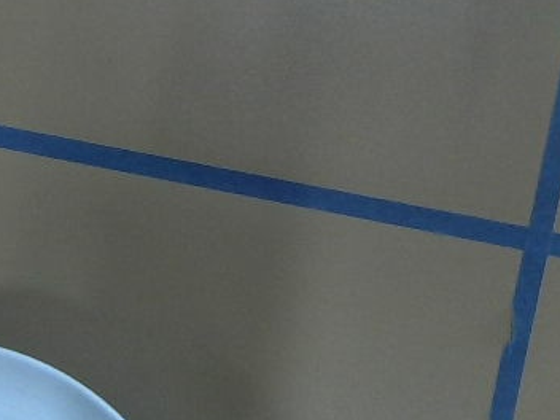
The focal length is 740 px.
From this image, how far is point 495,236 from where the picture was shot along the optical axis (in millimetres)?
316

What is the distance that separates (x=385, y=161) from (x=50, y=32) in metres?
0.16

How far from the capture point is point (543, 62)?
314 millimetres

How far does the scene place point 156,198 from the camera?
1.053 ft

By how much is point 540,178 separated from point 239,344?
0.480ft

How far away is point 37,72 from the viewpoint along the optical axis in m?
0.32

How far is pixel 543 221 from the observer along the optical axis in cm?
31.6

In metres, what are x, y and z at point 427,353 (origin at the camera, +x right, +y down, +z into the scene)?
(0.063, 0.062, 0.319)

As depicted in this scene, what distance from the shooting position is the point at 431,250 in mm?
318

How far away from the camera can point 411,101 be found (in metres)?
0.32

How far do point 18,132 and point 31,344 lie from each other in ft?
0.31

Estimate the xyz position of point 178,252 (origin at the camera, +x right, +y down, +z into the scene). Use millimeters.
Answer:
(-44, 19, 321)

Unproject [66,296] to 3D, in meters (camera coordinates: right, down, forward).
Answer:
(-0.095, 0.039, 0.323)

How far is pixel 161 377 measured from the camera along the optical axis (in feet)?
1.06

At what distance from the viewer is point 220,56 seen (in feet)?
1.05

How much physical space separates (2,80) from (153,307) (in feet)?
0.40

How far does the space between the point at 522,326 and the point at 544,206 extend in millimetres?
52

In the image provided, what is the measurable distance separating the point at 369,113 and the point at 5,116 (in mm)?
161
